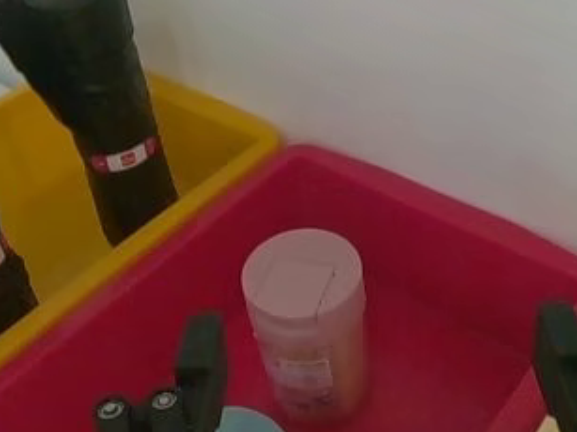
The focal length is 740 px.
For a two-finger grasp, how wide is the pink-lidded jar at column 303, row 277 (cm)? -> 4.5 cm
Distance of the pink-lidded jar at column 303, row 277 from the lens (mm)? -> 298 mm
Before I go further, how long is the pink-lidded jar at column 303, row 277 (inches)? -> 3.3 in
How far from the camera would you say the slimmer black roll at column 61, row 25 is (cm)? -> 32.7 cm
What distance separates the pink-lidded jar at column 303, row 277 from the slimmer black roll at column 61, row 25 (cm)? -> 15.6 cm
